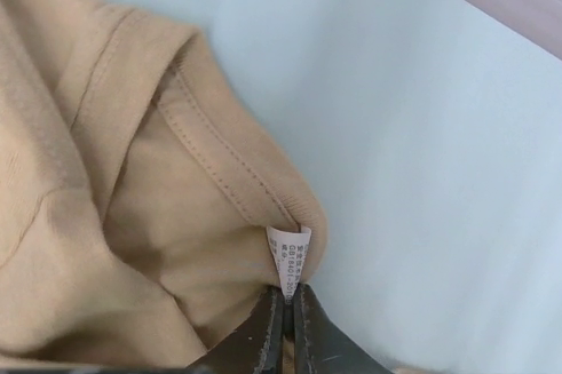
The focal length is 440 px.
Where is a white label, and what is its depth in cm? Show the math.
Position in the image: (292, 254)
Endpoints: (289, 232), (289, 301)
Size in pixels = 301 - 232 = 69 px
True size ≈ 2.2 cm
Distance = focal length · true size / size in pixels = 440 · 2.2 / 69 = 14.0 cm
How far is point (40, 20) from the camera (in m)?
0.138
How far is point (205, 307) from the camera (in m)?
0.146
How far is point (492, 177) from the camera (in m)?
0.164
